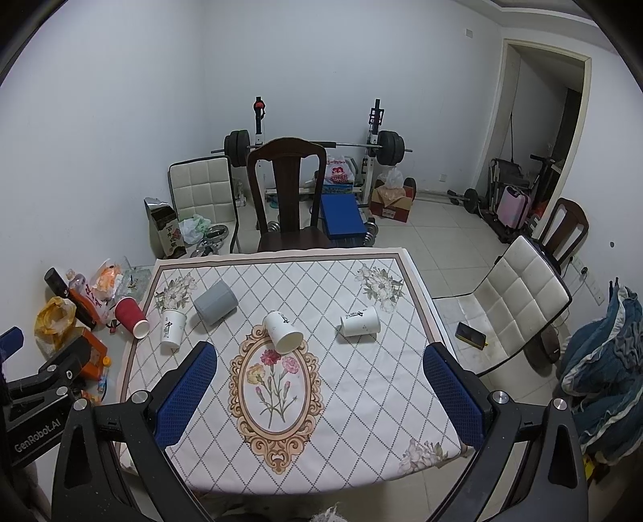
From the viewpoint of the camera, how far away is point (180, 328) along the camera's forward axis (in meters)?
0.570

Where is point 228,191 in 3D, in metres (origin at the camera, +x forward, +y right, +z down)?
(1.368, -0.550, -0.488)

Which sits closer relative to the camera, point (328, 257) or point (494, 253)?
point (328, 257)

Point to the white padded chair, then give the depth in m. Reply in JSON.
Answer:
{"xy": [519, 297], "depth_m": 0.829}

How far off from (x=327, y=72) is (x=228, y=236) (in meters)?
1.676

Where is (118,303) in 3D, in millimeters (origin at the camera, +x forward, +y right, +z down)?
(550, -592, 91)

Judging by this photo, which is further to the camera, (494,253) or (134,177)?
(494,253)

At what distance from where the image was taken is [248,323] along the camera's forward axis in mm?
640

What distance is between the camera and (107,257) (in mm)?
740

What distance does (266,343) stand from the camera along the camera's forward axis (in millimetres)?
604

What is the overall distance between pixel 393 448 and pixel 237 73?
99.40 inches

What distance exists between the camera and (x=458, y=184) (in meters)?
2.642

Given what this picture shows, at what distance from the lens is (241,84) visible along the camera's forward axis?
5.281 ft

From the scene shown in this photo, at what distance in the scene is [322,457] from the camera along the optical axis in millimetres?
411

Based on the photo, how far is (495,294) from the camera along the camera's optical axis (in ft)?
3.161

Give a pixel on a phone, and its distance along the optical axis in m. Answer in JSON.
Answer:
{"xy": [471, 333], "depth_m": 0.952}

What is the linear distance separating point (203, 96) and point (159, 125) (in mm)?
869

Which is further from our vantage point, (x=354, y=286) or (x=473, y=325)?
(x=473, y=325)

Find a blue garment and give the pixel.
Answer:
(607,378)

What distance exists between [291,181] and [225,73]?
1411mm
